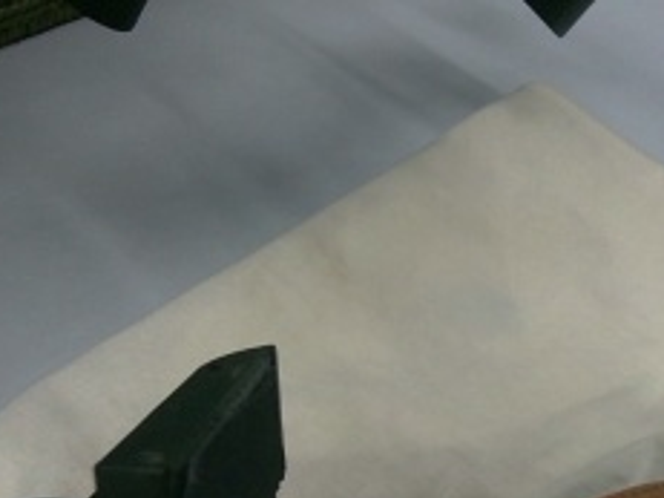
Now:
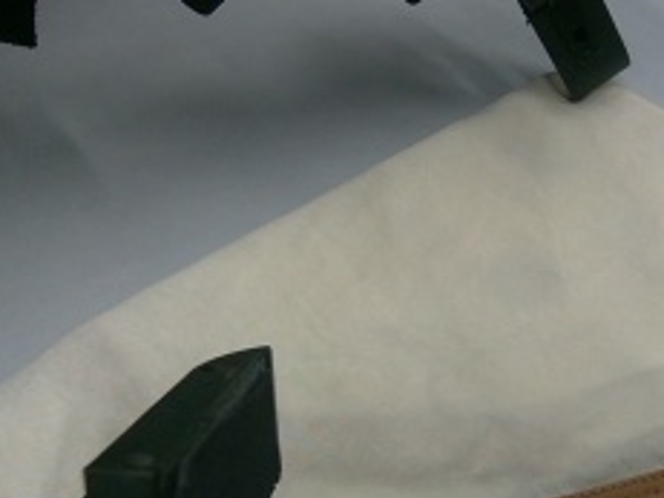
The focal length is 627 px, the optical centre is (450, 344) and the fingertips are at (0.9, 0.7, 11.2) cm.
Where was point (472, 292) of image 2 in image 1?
[429, 326]
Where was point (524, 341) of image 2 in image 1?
[482, 371]
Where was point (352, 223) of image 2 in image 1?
[306, 265]
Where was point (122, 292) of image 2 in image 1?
[74, 348]
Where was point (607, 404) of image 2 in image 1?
[566, 430]
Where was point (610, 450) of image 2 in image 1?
[570, 475]
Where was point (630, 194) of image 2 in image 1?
[581, 219]
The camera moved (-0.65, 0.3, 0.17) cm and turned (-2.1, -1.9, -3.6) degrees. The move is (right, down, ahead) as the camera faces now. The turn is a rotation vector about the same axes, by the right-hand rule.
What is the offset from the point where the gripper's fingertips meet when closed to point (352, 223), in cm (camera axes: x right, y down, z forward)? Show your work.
Same point in image 1: (306, 265)
Lens distortion: small
With the camera's turn undone = (306, 265) rotated by (2.1, 1.9, 3.6) degrees = (333, 234)
Disparity in x = 333 - 352 = -19 px
Pixels from centre = 333 - 450 = -117 px
Depth = (focal length * move right - pixels from centre * move ahead) / disparity = (627 * (-0.65) - (-117) * 0.17) / (-19) = (-407.55 - (-19.89)) / (-19) = -387.66 / (-19) = 20.4 cm
Right of the camera = (x - centre x) * depth / focal length = (352 - 450) * 20.4 / 627 = -3.2 cm
Down from the camera = (y - centre y) * depth / focal length = (223 - 344) * 20.4 / 627 = -3.9 cm
Offset = (right, down, depth) - fingertips = (-3.2, -3.9, 20.4) - (0.9, 0.7, 11.2) = (-4.1, -4.6, 9.2) cm
Between the fingers? no
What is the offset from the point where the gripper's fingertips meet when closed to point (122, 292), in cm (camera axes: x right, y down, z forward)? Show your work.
Same point in image 1: (74, 348)
Lens distortion: small
With the camera's turn undone = (74, 348) rotated by (2.1, 1.9, 3.6) degrees = (103, 303)
Disparity in x = 103 - 122 = -19 px
Pixels from centre = 103 - 450 = -347 px
Depth = (focal length * move right - pixels from centre * move ahead) / disparity = (627 * (-0.65) - (-347) * 0.17) / (-19) = (-407.55 - (-58.99)) / (-19) = -348.56 / (-19) = 18.3 cm
Right of the camera = (x - centre x) * depth / focal length = (122 - 450) * 18.3 / 627 = -9.6 cm
Down from the camera = (y - centre y) * depth / focal length = (292 - 344) * 18.3 / 627 = -1.5 cm
Offset = (right, down, depth) - fingertips = (-9.6, -1.5, 18.3) - (0.9, 0.7, 11.2) = (-10.5, -2.2, 7.1) cm
Between the fingers? no
